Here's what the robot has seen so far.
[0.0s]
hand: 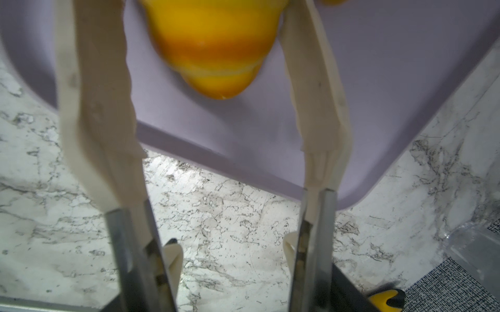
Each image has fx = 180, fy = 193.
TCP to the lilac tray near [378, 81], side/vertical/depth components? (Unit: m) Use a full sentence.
The displacement from the fingertips to the lilac tray near [378, 81] in the end-effector frame is 0.11m right, 0.07m up and 0.08m forward.
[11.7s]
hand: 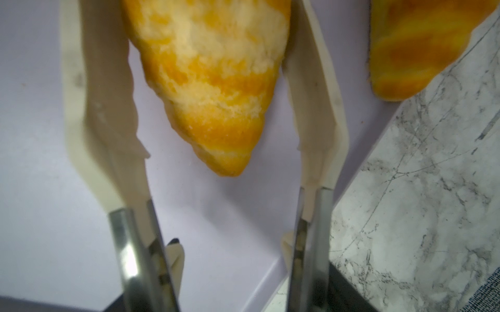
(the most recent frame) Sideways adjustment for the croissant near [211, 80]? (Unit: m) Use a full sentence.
Taken left-right from the claw, the croissant near [211, 80] is located 0.01m left.
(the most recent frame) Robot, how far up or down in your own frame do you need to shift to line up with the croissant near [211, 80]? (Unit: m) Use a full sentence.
The TCP, moving up or down in the tool frame to center on the croissant near [211, 80], needs to go 0.08m up.
